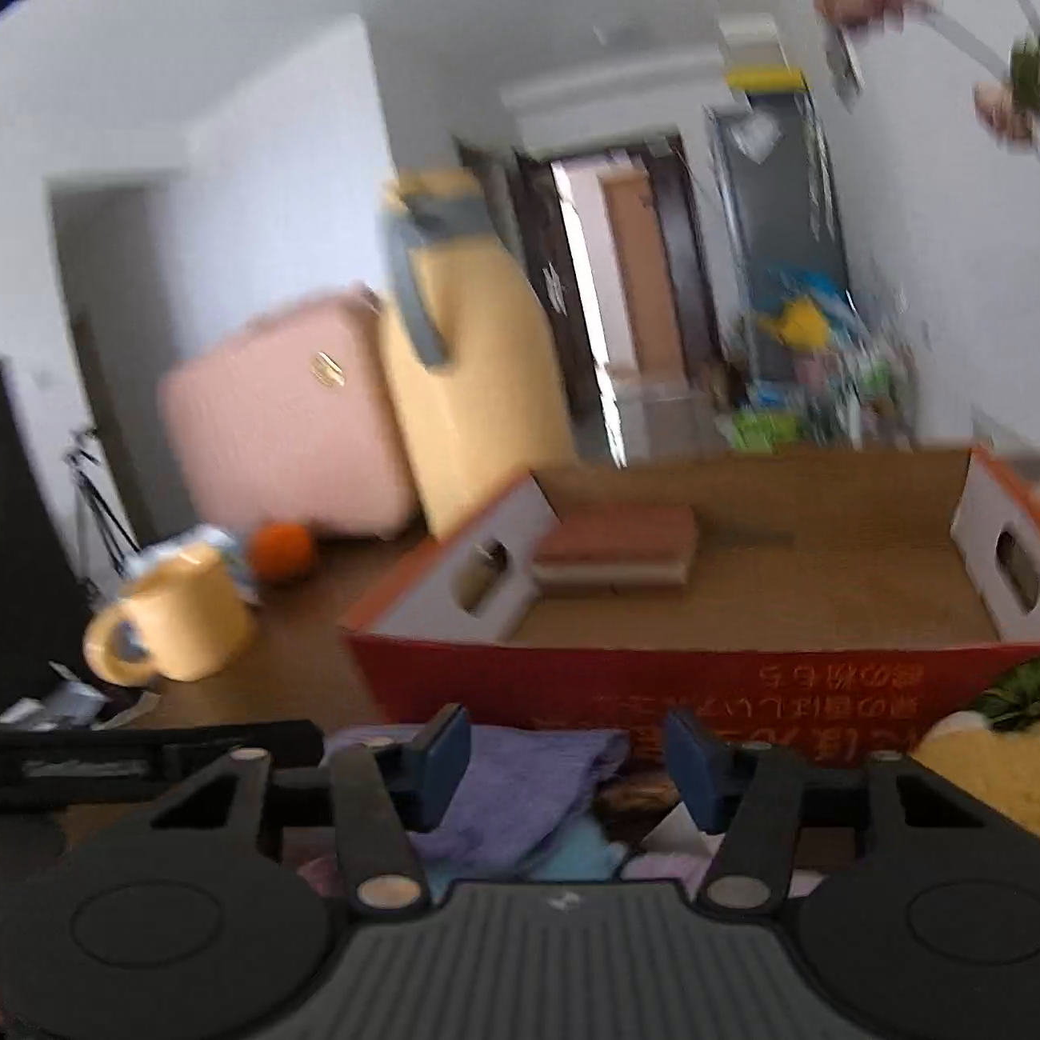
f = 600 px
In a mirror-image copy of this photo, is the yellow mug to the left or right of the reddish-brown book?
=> right
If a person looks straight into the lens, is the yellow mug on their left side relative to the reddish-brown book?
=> no
